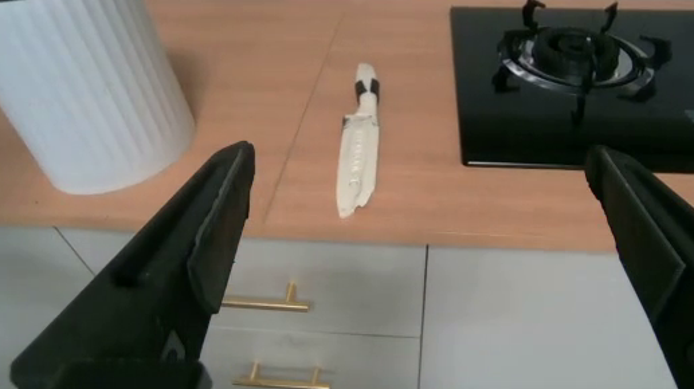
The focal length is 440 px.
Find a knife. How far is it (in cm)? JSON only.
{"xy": [357, 157], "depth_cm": 46.3}
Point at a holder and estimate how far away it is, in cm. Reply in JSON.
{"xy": [74, 71], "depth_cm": 37.4}
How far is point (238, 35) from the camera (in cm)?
68.1
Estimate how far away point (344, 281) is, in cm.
49.5
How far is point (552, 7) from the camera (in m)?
0.775
